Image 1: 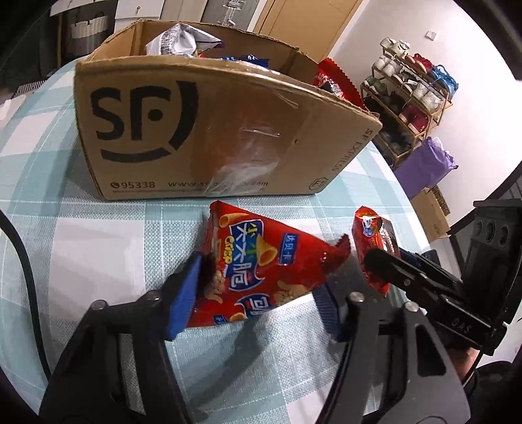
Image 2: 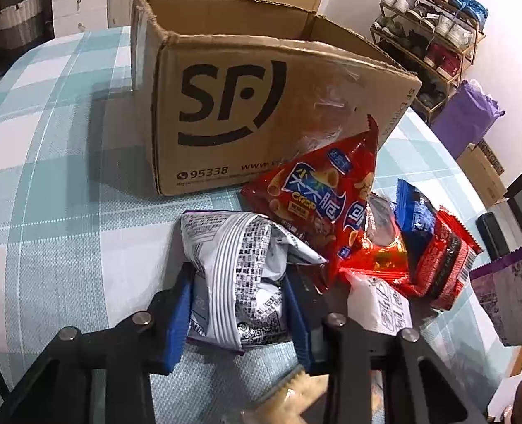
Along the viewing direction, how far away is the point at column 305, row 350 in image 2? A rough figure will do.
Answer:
3 inches
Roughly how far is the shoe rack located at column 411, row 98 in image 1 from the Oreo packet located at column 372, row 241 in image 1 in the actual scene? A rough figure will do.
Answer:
60 inches
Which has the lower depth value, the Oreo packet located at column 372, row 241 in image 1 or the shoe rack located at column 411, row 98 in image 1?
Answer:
the Oreo packet
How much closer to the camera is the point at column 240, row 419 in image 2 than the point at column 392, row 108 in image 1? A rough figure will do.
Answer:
41 inches
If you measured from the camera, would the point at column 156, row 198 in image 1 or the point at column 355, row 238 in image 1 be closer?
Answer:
the point at column 156, row 198 in image 1
